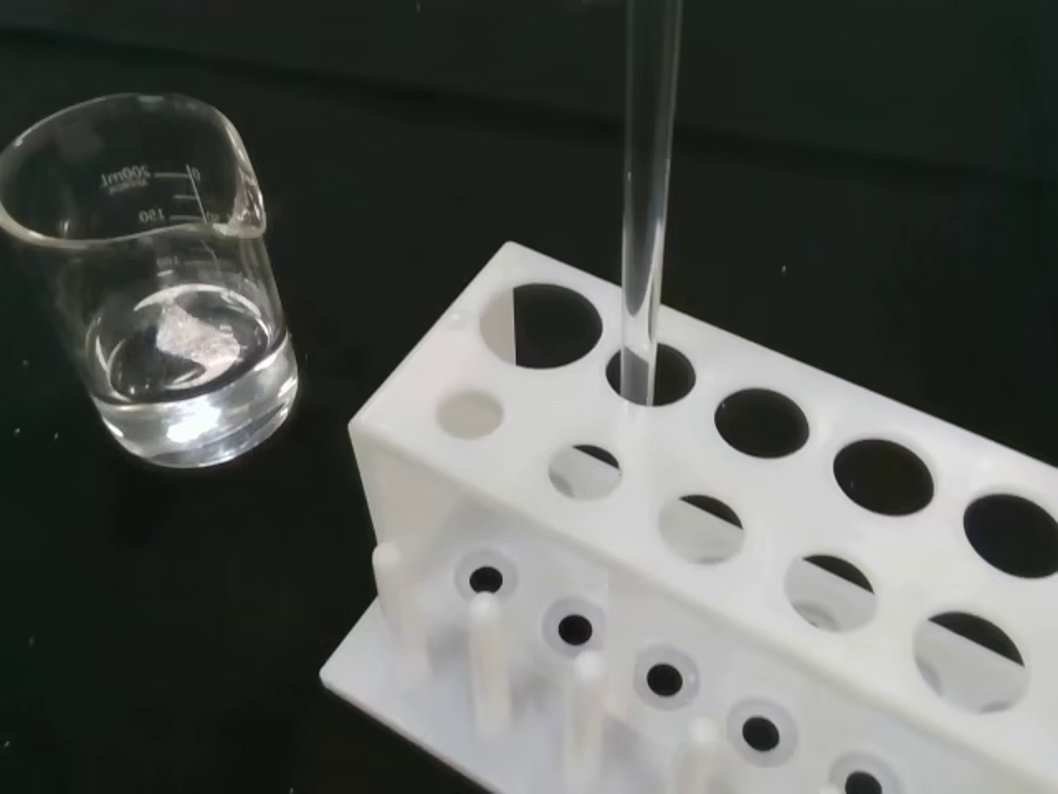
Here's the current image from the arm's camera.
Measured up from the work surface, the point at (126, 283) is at 7.7 cm.
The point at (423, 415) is 8.8 cm above the work surface.
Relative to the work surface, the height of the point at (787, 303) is 0.0 cm.
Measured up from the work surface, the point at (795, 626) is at 8.9 cm.
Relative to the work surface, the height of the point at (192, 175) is 7.2 cm.
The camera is 27.4 cm above the work surface.
